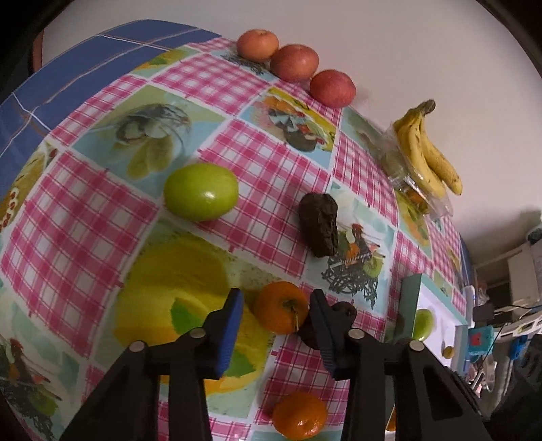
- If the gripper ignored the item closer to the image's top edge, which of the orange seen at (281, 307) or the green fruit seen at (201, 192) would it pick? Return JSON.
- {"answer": "the orange"}
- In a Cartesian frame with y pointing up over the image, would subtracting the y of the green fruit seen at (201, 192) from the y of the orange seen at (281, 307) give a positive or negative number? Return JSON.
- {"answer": "negative"}
